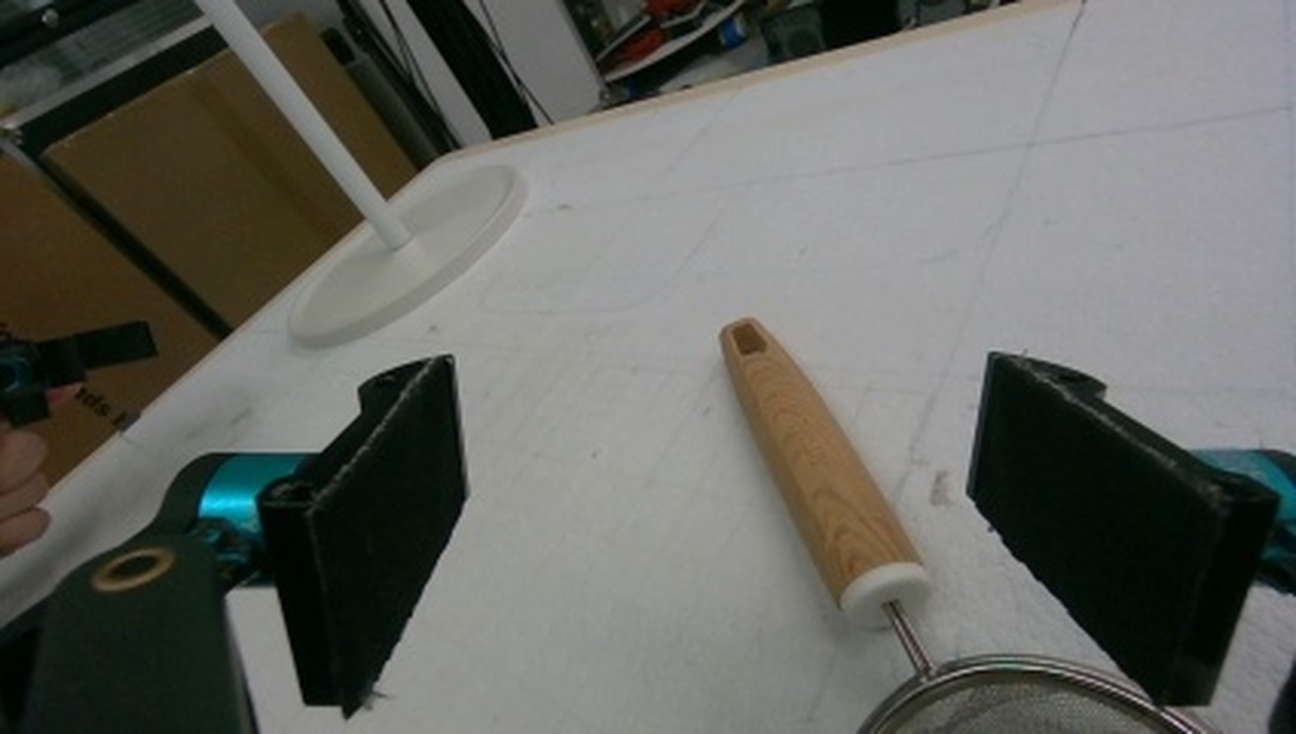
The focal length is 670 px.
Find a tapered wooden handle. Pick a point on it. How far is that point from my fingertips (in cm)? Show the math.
Where the fingertips would meet: pixel (699, 417), depth ≈ 11.2 cm
Tapered wooden handle: pixel (851, 533), depth ≈ 15.1 cm
Forward = object depth − fingertip depth = 15.1 − 11.2 = 3.9 cm
Right of the fingertips ≈ 3.8 cm
Down from the fingertips ≈ 2.9 cm
Total distance = √(forward² + right² + down²) = √(3.9² + 3.8² + 2.9²) = 6.2 cm
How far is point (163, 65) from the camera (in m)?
1.792
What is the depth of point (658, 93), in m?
2.806
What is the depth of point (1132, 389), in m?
0.166
